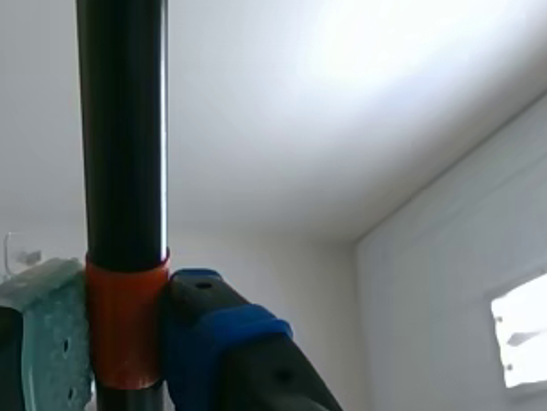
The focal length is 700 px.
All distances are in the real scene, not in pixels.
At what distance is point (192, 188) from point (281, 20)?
88.8 cm

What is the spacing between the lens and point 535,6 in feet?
5.479

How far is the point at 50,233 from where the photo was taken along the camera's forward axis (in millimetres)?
2563

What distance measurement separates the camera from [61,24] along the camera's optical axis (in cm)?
157.6

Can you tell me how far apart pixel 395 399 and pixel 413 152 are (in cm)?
91.7

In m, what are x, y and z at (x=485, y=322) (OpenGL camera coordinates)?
(0.619, -0.348, -2.115)

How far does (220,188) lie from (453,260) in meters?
0.797

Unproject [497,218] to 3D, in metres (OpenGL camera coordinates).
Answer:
(0.645, -0.043, -2.118)

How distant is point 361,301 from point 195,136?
3.801 feet

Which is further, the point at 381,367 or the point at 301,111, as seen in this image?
the point at 381,367

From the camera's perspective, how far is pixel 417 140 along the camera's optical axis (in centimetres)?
220.0

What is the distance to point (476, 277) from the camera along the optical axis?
7.148 ft

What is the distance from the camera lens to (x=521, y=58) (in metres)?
1.849

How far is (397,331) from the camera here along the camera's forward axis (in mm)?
2596

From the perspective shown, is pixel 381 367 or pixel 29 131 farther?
pixel 381 367

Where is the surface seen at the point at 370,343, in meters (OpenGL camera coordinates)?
(0.380, -0.549, -2.787)

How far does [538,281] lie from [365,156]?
2.157 feet

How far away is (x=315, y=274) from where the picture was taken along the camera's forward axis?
2892 mm

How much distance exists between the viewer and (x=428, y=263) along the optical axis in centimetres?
245.6

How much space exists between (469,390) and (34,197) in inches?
61.16
